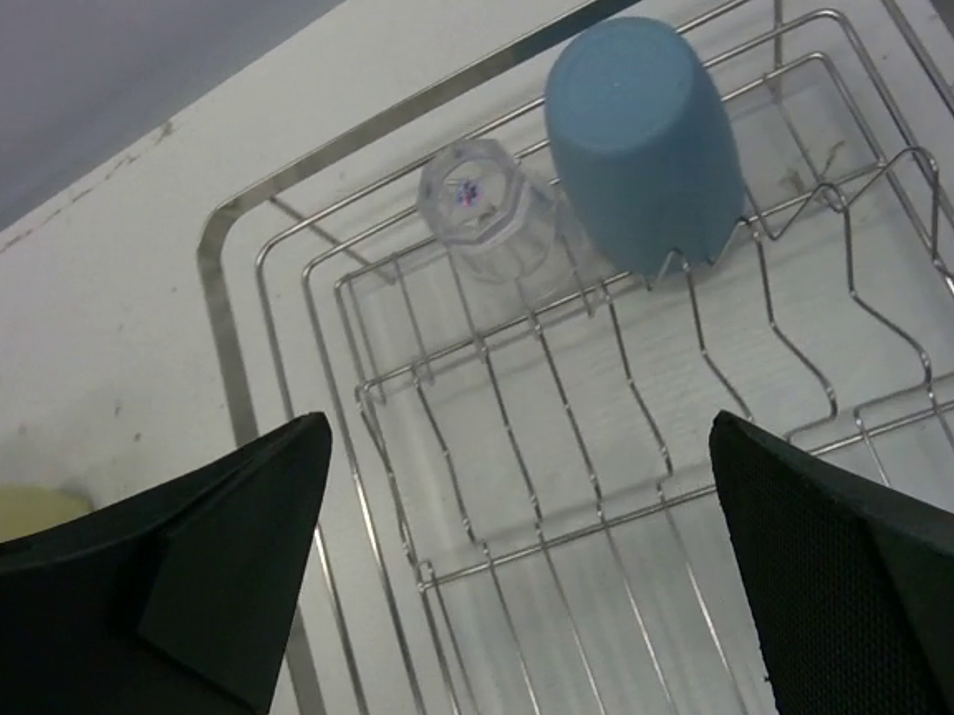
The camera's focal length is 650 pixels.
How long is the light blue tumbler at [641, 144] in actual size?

I'd guess 0.097 m.

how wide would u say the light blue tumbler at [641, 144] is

Looks like 0.066 m.

